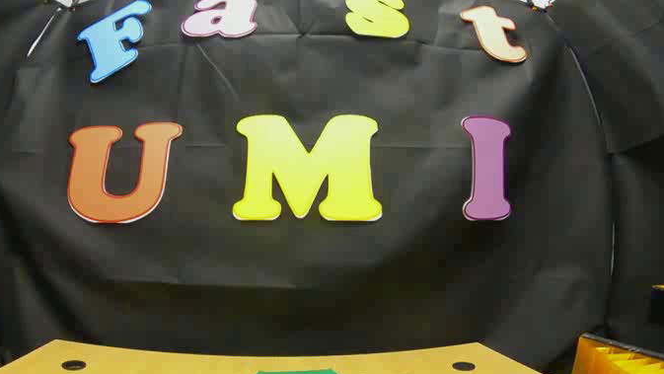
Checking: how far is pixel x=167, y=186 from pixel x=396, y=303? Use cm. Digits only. 62.0
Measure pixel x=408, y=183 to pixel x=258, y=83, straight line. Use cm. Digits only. 46.3
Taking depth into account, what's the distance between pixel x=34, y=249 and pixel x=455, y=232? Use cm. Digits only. 105.3
